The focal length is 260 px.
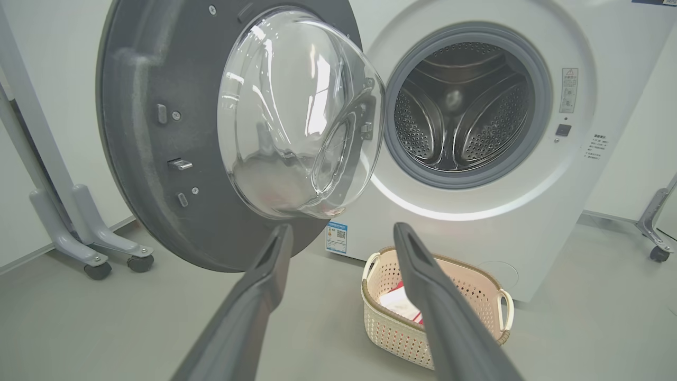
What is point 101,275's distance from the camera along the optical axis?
50.9 cm

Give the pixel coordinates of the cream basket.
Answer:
[383,323]

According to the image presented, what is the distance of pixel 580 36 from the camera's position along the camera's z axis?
1.313 feet

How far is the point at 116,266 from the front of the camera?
546 mm

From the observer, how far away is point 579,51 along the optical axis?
41.3 cm

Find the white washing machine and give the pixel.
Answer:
(475,211)

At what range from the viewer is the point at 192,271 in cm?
59.5

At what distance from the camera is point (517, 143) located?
0.52 m

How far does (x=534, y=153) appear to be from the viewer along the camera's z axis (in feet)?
1.69

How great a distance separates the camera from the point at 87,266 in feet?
1.65
